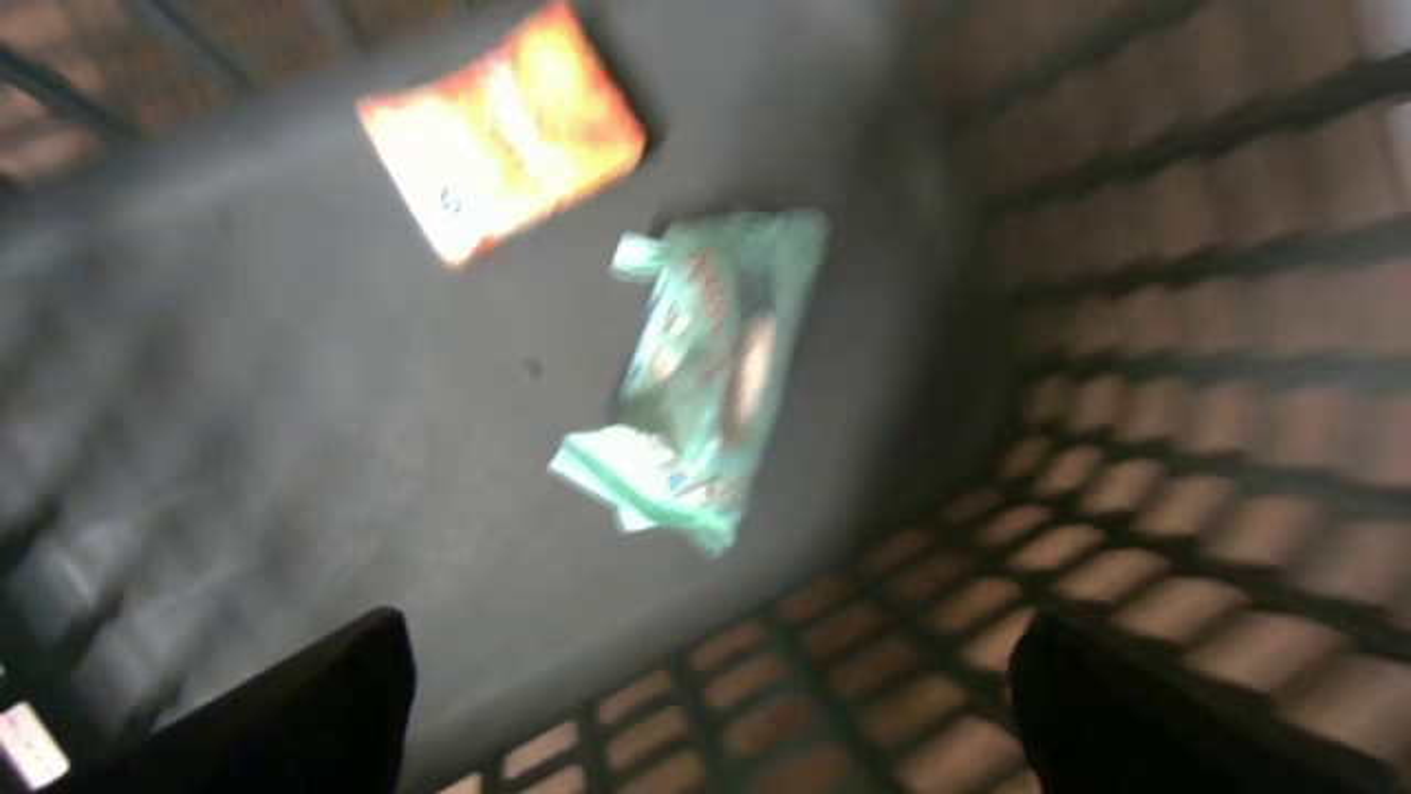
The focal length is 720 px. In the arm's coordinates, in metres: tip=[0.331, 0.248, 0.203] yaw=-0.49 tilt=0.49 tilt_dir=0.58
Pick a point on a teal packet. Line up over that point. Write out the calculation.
Teal packet: pixel (664, 464)
Spot straight below the gripper: (588, 473)
Offset right in the image ≈ 0.028 m
Offset up in the image ≈ 0.003 m
Image right, in the arm's axes = (cos(yaw), sin(yaw)) = (cos(-0.49), sin(-0.49)) = (0.882, -0.471)
Image up, in the arm's axes = (-sin(yaw), cos(yaw)) = (0.471, 0.882)
Move = offset right × image right + offset up × image up = 0.028 × (0.882, -0.471) + 0.003 × (0.471, 0.882) = (0.026, -0.011) m
Target = tip + move = (0.331, 0.248) + (0.026, -0.011) = (0.357, 0.237) m
Length of the move = √(0.026² + (-0.011)²) = 0.028 m
Lined up before moving (within 0.02 m)? 0.028 ≥ 0.02, so no
